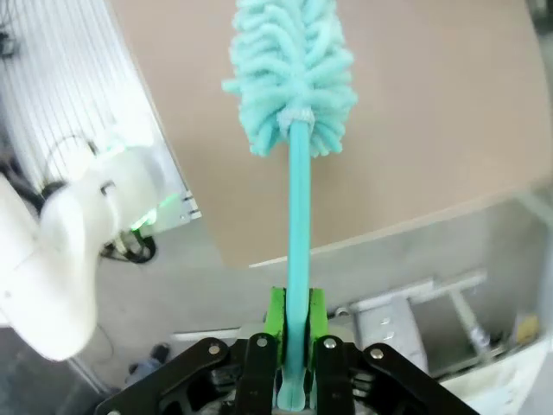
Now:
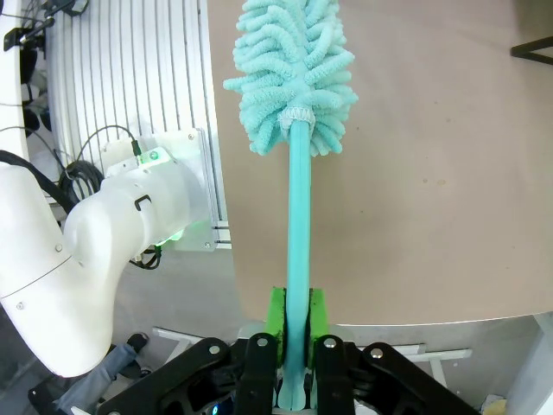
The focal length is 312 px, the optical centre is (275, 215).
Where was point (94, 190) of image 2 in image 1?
hidden
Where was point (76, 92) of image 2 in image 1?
[31, 119]
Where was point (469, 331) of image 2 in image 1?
[477, 252]
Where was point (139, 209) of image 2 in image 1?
[105, 194]
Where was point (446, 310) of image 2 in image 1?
[423, 209]
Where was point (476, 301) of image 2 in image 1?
[451, 192]
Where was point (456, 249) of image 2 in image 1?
[409, 142]
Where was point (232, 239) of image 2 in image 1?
[194, 195]
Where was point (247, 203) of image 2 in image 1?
[196, 156]
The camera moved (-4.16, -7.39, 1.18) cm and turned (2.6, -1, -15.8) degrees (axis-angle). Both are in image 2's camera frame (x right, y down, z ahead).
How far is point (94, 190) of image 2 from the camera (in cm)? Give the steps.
Same point in image 1: hidden, so can't triangulate
Depth ~ 60.7 cm
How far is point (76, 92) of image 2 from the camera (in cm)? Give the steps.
Same point in image 1: (31, 119)
Lens distortion: too large to triangulate
Depth ~ 55.9 cm
